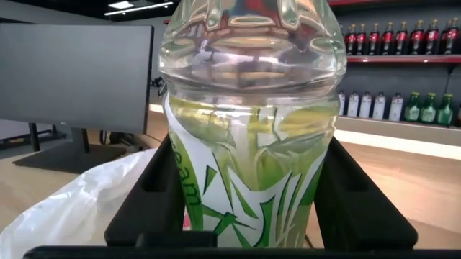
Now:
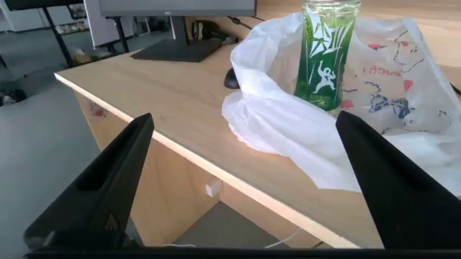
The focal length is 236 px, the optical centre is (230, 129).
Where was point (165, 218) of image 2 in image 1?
out of view
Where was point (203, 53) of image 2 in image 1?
[97, 162]
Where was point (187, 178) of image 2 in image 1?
out of view
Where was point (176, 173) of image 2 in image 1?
out of view
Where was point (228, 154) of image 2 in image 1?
out of view
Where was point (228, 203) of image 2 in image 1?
out of view
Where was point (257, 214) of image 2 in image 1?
out of view
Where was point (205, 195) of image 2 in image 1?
out of view
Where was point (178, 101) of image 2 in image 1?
hidden
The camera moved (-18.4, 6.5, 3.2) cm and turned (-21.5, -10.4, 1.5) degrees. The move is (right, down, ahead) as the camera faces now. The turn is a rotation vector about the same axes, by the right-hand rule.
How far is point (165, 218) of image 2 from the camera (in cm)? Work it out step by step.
Same point in image 1: out of view, so can't triangulate
Depth ≈ 120.1 cm
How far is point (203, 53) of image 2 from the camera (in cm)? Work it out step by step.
Same point in image 1: (97, 162)
Lens distortion: small
Corrected for the turn = (97, 162) rotated by (21.5, 10.4, -1.5) degrees = (147, 76)
Disparity in x = 147 − 203 = -56 px
Pixels from centre = 147 − 230 = -83 px
Depth = (focal length × move right − pixels from centre × move ahead) ÷ disparity = (236 × (-18.4) − (-83) × 3.2) ÷ (-56) = (-4342.4 − (-265.6)) ÷ (-56) = -4076.8 ÷ (-56) = 72.8 cm
